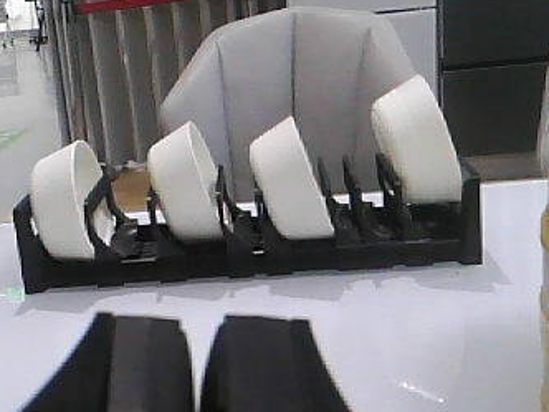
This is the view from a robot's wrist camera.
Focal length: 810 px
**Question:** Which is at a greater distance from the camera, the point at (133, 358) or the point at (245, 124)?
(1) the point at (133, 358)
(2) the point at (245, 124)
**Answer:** (2) the point at (245, 124)

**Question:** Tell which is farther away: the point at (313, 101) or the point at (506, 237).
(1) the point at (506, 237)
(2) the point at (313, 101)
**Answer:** (2) the point at (313, 101)

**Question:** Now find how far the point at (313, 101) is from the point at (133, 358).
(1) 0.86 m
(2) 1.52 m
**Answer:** (2) 1.52 m

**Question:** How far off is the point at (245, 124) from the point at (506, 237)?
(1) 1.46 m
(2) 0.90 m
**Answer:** (2) 0.90 m

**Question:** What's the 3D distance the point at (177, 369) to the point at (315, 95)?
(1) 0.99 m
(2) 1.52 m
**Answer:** (2) 1.52 m

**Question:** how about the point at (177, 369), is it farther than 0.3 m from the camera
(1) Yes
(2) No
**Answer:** (2) No

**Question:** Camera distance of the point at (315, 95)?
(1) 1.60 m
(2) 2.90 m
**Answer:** (1) 1.60 m

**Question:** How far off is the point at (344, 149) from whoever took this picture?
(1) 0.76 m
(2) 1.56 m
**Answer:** (2) 1.56 m

